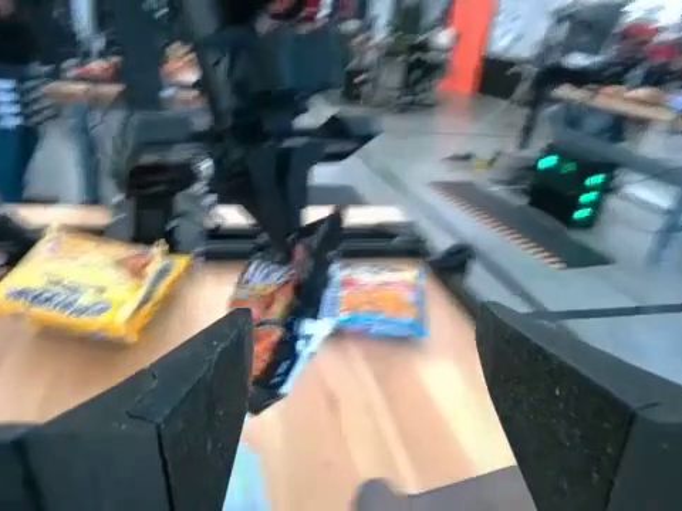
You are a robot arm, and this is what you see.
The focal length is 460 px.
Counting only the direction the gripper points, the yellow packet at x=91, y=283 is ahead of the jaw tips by 286 mm.
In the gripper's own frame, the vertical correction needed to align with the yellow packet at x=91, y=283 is 116 mm down.
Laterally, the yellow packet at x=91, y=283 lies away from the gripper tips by 214 mm left.
